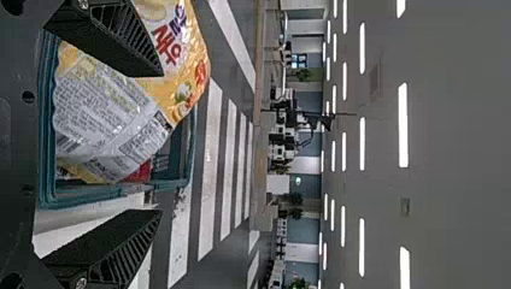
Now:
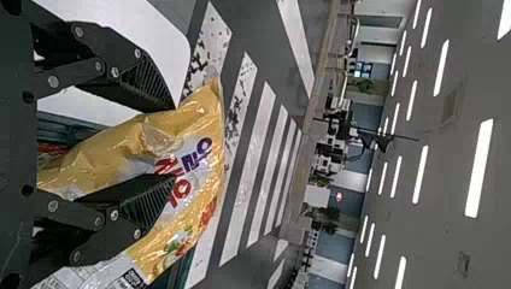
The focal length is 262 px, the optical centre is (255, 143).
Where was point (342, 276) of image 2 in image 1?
[315, 256]
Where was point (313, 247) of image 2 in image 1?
[284, 235]
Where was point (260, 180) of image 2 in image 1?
[222, 174]
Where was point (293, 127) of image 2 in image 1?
[244, 120]
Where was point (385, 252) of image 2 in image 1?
[346, 220]
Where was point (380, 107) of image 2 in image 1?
[320, 93]
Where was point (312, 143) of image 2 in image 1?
[265, 135]
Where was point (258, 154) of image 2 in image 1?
[216, 149]
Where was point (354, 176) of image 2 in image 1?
[309, 160]
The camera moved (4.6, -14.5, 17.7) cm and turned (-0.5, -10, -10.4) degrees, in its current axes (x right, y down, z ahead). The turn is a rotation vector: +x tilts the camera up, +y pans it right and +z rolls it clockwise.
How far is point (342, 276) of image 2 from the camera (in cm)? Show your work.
Match in image 1: (315, 256)
Lens distortion: small
With the camera's turn undone = (315, 256) rotated by (0.5, 10, 10.4) degrees = (342, 273)
Shift in y = 273 − 276 = -3 px, too small to triangulate
Depth ≈ 1278.9 cm
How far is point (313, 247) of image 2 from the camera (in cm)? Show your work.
Match in image 1: (284, 235)
Lens distortion: small
With the camera's turn undone = (284, 235) rotated by (0.5, 10, 10.4) degrees = (314, 243)
Shift in y = 243 − 247 = -4 px, too small to triangulate
Depth ≈ 1323.5 cm
